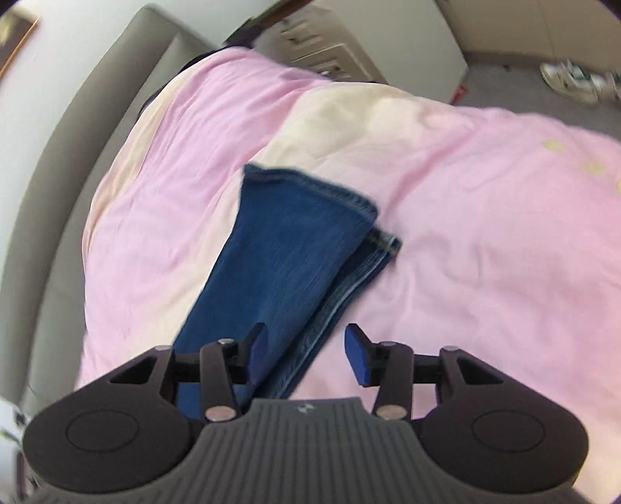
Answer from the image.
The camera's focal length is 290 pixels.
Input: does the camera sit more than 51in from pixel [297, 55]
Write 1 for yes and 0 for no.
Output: 0
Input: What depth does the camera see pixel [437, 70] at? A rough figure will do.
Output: 0.89m
